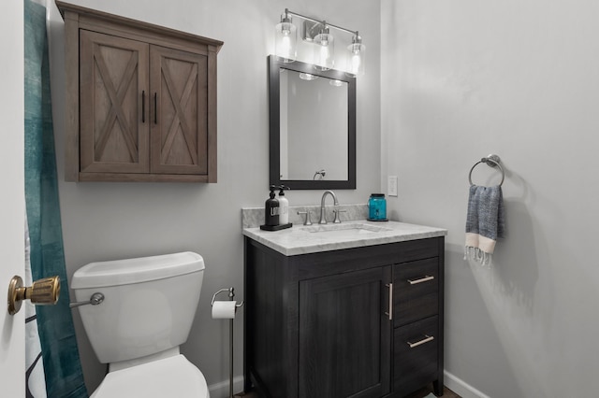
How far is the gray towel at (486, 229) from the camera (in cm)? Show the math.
Edge pixels: (486, 186), (483, 264)
True span ≈ 37.7 cm
Span in the image = √((486 − 483)² + (264 − 186)²) = 78 px
Focal length ≈ 300 px
Distance from the camera = focal length × true span / span in the image = 300 × 37.7 / 78 = 145.0 cm
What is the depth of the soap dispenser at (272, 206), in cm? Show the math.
Edge pixels: (271, 185), (271, 227)
True span ≈ 22.6 cm
Span in the image = 227 − 185 = 42 px
Distance from the camera = focal length × true span / span in the image = 300 × 22.6 / 42 = 161.4 cm
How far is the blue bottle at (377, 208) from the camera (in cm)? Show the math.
Edge pixels: (377, 193), (377, 221)
True span ≈ 19.0 cm
Span in the image = 221 − 193 = 28 px
Distance from the camera = focal length × true span / span in the image = 300 × 19.0 / 28 = 203.6 cm
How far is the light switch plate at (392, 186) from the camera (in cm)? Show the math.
Edge pixels: (392, 175), (392, 196)
True span ≈ 14.9 cm
Span in the image = 196 − 175 = 21 px
Distance from the camera = focal length × true span / span in the image = 300 × 14.9 / 21 = 212.9 cm
